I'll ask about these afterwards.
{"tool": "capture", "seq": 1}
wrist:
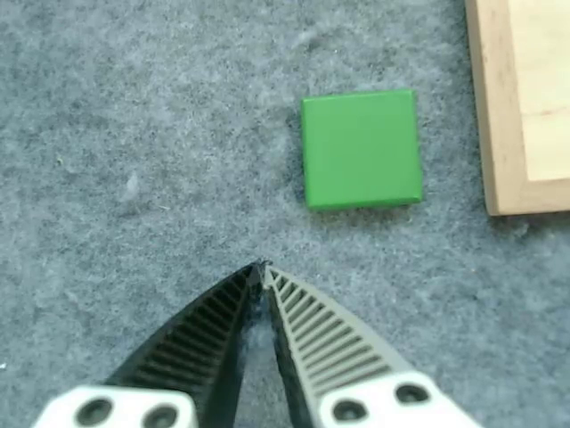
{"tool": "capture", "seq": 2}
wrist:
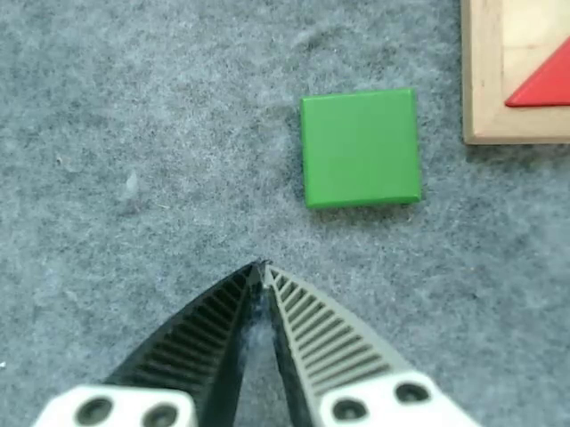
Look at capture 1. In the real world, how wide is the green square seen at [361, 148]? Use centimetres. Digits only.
3.5
